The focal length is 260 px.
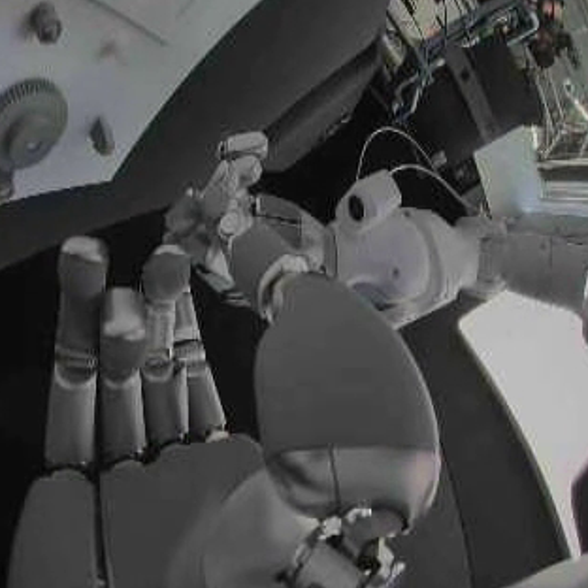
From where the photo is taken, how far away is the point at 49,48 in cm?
6.7

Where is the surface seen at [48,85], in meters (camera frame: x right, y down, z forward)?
(-0.140, -0.105, 0.081)

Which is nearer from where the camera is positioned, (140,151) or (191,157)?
(140,151)

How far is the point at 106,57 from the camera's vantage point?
0.355 ft

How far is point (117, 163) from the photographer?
23.2 cm

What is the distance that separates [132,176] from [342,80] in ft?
2.591

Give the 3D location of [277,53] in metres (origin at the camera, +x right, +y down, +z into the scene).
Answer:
(-0.007, -0.269, 0.296)

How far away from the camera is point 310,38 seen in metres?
0.312

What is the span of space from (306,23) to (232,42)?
12.4cm

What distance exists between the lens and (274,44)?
266 mm

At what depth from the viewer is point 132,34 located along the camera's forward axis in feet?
0.364

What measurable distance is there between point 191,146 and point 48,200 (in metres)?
0.251

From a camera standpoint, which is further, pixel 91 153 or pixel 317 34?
pixel 317 34

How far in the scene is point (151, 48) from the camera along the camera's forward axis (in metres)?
0.135

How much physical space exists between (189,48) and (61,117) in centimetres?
12.3

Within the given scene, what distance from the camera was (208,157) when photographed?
489 mm

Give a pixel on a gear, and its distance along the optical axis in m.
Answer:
[23,123], 0.074 m

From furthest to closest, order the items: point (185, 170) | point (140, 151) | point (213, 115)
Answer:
1. point (185, 170)
2. point (213, 115)
3. point (140, 151)
